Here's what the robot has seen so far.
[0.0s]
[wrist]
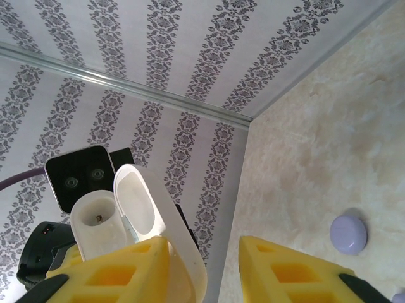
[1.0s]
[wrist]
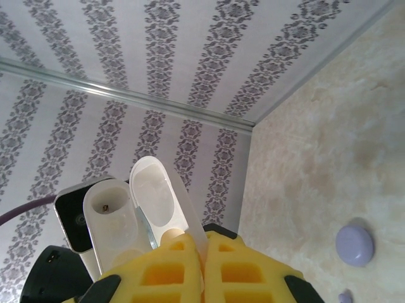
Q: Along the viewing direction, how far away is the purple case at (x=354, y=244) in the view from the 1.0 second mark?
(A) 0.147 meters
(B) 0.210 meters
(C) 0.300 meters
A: C
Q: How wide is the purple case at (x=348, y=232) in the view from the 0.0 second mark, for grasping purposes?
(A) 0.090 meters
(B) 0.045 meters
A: B
